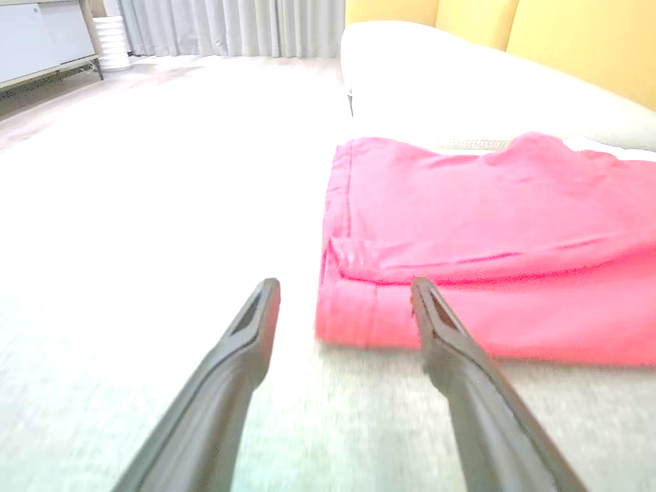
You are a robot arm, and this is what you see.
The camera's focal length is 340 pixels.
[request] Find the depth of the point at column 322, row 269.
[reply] 0.172 metres
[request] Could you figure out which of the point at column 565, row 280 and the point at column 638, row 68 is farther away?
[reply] the point at column 638, row 68
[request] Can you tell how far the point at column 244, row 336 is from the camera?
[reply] 0.080 metres
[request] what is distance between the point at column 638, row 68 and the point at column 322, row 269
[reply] 0.971 metres
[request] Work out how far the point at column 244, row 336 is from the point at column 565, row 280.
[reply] 0.159 metres
